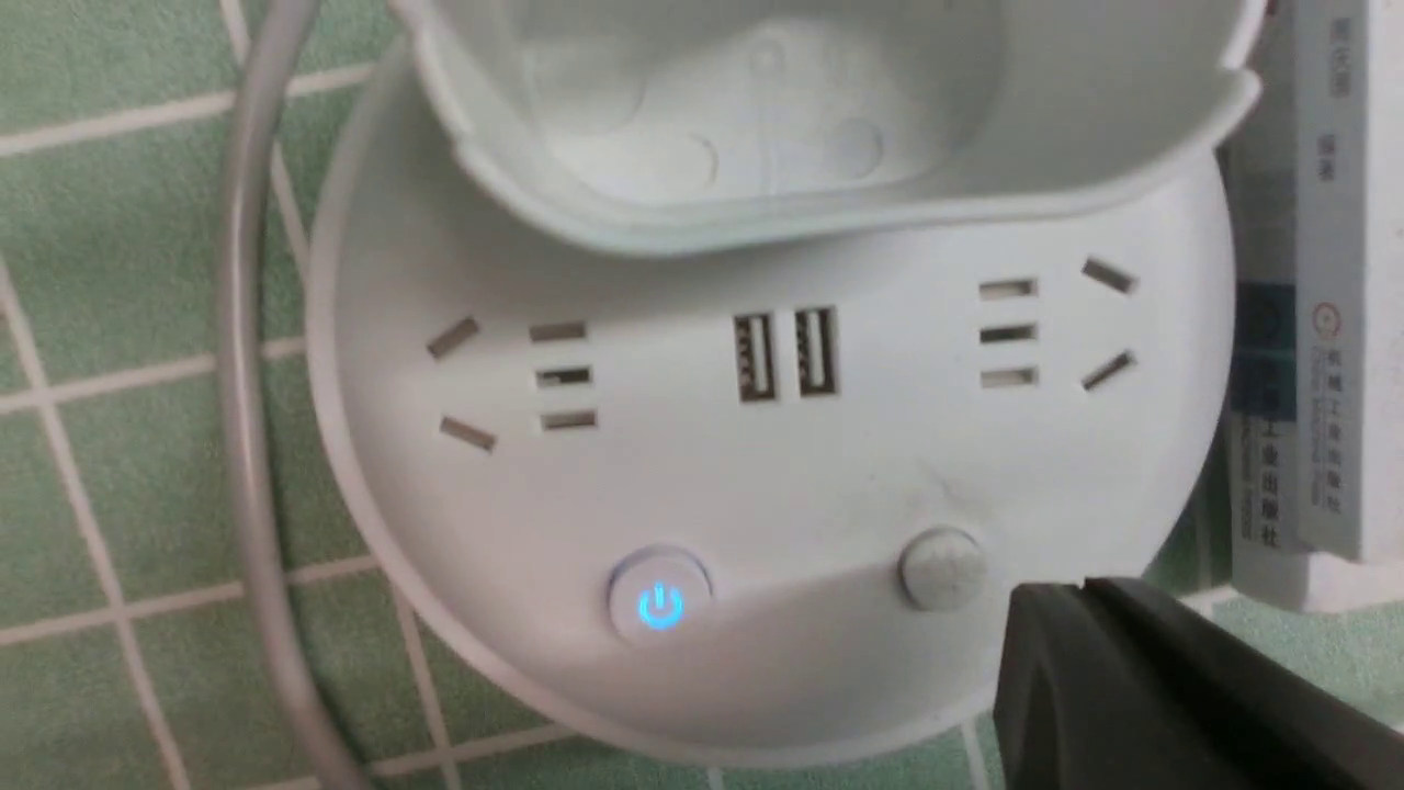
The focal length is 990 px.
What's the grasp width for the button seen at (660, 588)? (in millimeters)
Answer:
Around 15 mm.
